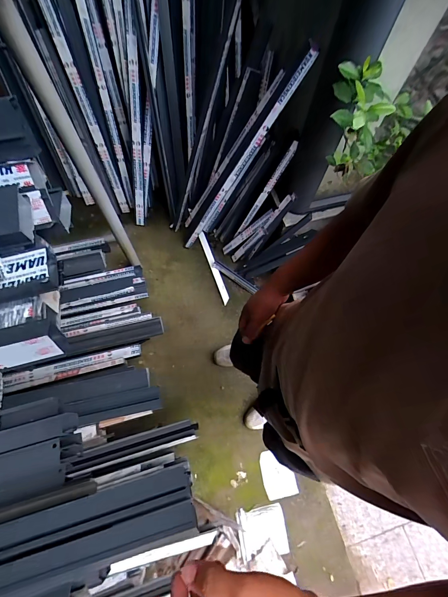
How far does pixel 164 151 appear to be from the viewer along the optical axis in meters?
1.715

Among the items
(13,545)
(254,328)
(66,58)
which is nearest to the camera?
(13,545)

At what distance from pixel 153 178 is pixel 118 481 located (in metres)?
1.841

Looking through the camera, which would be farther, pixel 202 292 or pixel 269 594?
pixel 202 292

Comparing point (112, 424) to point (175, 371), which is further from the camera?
point (175, 371)

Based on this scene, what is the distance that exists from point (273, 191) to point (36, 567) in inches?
60.29

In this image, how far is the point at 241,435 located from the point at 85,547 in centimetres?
115.9

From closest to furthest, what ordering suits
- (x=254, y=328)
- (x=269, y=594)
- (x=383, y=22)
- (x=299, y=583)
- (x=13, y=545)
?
(x=269, y=594)
(x=13, y=545)
(x=254, y=328)
(x=383, y=22)
(x=299, y=583)

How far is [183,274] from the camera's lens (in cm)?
173.7

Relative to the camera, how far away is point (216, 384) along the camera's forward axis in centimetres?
143.1

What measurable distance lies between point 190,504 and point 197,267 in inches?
59.47

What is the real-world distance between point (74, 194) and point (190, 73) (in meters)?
1.133

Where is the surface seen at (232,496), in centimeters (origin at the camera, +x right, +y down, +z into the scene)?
(3.6, 88.3, 126.5)

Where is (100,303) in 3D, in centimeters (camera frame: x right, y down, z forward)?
(-59.5, 2.6, 137.0)

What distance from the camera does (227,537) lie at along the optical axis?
1.188 m

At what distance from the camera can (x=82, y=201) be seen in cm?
200.1

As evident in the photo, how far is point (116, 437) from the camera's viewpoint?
120.1cm

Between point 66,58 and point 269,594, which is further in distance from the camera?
point 66,58

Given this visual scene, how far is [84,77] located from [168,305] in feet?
4.582

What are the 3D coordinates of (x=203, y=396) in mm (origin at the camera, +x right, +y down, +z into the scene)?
(-101, 483, 1395)

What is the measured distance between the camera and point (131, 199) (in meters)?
1.930

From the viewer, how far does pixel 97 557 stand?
0.310 meters

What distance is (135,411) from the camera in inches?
45.99
